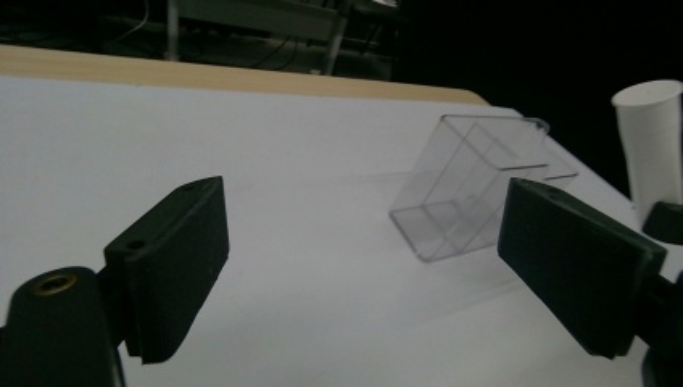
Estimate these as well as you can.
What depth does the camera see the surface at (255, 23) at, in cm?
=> The depth is 157.2 cm.
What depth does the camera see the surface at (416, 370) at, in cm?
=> The depth is 21.8 cm.
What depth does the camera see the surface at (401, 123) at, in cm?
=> The depth is 45.3 cm.
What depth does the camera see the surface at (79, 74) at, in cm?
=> The depth is 35.6 cm.
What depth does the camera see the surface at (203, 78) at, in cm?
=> The depth is 42.5 cm.
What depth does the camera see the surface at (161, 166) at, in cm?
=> The depth is 27.6 cm.
